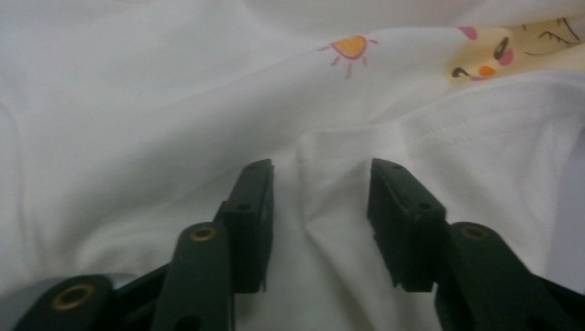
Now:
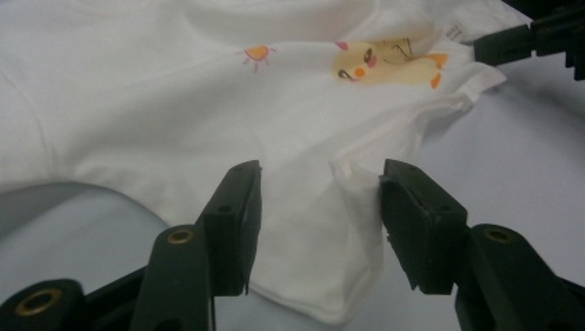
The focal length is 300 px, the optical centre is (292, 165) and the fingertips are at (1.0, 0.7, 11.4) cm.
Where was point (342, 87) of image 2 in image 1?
[459, 90]
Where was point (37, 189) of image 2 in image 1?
[21, 291]
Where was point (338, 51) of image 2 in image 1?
[464, 41]
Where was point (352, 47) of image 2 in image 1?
[483, 35]
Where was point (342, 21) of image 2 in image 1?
out of view
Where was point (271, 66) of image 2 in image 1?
[369, 68]
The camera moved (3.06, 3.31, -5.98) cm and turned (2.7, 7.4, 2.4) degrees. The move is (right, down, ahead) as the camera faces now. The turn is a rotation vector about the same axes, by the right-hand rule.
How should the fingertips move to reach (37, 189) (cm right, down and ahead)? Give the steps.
Match in image 1: (21, 291)
Lens distortion: small
Corrected for the turn = (21, 291) rotated by (-2.7, -7.4, -2.4) degrees = (-60, 342)
Shift in y = 342 − 189 = 153 px
Pixels from centre = 342 − 165 = 177 px
Depth = (focal length × move down − pixels from centre × move ahead) / shift = (300 × 3.31 − 177 × (-5.98)) / 153 = (993 − (-1058.46)) / 153 = 2051.46 / 153 = 13.4 cm
Right of the camera = (x − centre x) × depth / focal length = (37 − 292) × 13.4 / 300 = -11.4 cm
Down from the camera = (y − centre y) × depth / focal length = (189 − 165) × 13.4 / 300 = 1.1 cm
Offset = (right, down, depth) − fingertips = (-11.4, 1.1, 13.4) − (1.0, 0.7, 11.4) = (-12.4, 0.4, 2.0) cm
Between the fingers? no
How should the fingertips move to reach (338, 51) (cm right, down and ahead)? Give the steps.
Match in image 1: (464, 41)
Lens distortion: small
Corrected for the turn = (464, 41) rotated by (-2.7, -7.4, -2.4) degrees = (409, 58)
Shift in x = 409 − 338 = 71 px
Pixels from centre = 409 − 292 = 117 px
Depth = (focal length × move right − pixels from centre × move ahead) / shift = (300 × 3.06 − 117 × (-5.98)) / 71 = (918 − (-699.66)) / 71 = 1617.66 / 71 = 22.8 cm
Right of the camera = (x − centre x) × depth / focal length = (338 − 292) × 22.8 / 300 = 3.5 cm
Down from the camera = (y − centre y) × depth / focal length = (51 − 165) × 22.8 / 300 = -8.7 cm
Offset = (right, down, depth) − fingertips = (3.5, -8.7, 22.8) − (1.0, 0.7, 11.4) = (2.5, -9.4, 11.4) cm
Between the fingers? no
